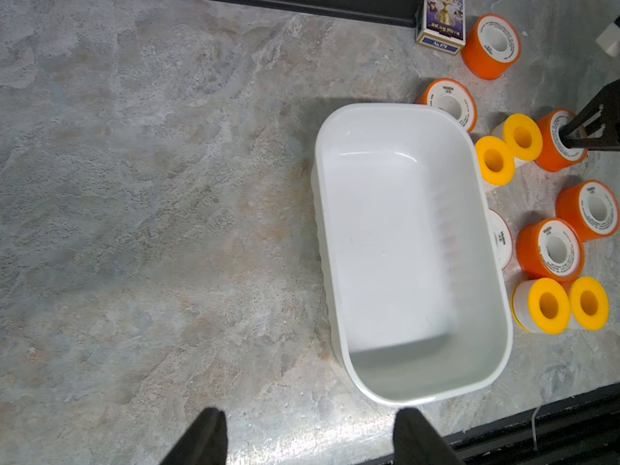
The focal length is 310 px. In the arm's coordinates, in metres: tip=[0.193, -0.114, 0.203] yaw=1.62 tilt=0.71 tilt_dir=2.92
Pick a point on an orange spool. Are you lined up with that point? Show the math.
Orange spool: at (549, 245)
Spot straight below the gripper: (263, 350)
Offset right in the picture ≈ 0.340 m
Offset up in the picture ≈ 0.104 m
Picture right, in the arm's axes = (cos(yaw), sin(yaw)) = (cos(1.62), sin(1.62)) = (-0.049, 0.999)
Picture up, in the arm's axes = (-sin(yaw), cos(yaw)) = (-0.999, -0.049)
Move = offset right * picture right + offset up * picture up = 0.340 * (-0.049, 0.999) + 0.104 * (-0.999, -0.049) = (-0.121, 0.335) m
Goal = tip + move = (0.193, -0.114) + (-0.121, 0.335) = (0.072, 0.221) m
Distance to move = sqrt((-0.121)^2 + 0.335^2) = 0.356 m
Lined up (within 0.02 m)? 0.356 >= 0.02, so no
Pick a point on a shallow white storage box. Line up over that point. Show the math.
Shallow white storage box: at (414, 285)
Spot straight below the gripper: (263, 350)
Offset right in the picture ≈ 0.157 m
Offset up in the picture ≈ 0.057 m
Picture right, in the arm's axes = (cos(yaw), sin(yaw)) = (cos(1.62), sin(1.62)) = (-0.049, 0.999)
Picture up, in the arm's axes = (-sin(yaw), cos(yaw)) = (-0.999, -0.049)
Move = offset right * picture right + offset up * picture up = 0.157 * (-0.049, 0.999) + 0.057 * (-0.999, -0.049) = (-0.065, 0.154) m
Goal = tip + move = (0.193, -0.114) + (-0.065, 0.154) = (0.128, 0.040) m
Distance to move = sqrt((-0.065)^2 + 0.154^2) = 0.167 m
Lined up already (within 0.02 m)? 0.167 >= 0.02, so no
